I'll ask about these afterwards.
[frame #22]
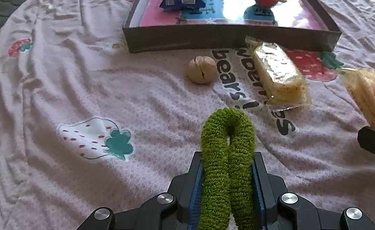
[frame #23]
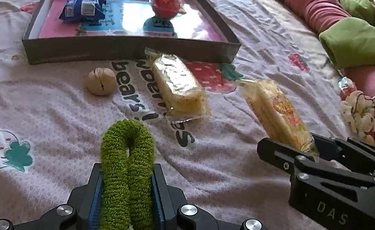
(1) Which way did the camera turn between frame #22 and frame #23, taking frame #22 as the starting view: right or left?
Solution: right
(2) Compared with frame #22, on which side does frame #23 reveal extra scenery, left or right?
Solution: right
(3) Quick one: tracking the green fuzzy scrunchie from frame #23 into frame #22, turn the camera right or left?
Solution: right
